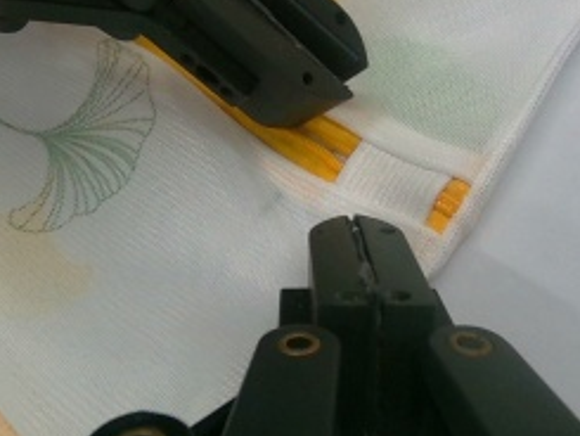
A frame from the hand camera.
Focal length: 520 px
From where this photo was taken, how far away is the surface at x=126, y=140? about 14.1 centimeters
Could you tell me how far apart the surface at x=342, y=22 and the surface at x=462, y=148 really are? about 3.8 centimeters
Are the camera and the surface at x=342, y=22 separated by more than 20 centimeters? no
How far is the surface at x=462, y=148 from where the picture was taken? about 11.2 centimeters
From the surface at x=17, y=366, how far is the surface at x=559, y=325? about 12.4 centimeters
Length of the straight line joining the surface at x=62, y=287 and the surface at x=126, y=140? about 4.2 centimeters
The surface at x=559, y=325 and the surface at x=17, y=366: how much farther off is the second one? about 3.3 centimeters
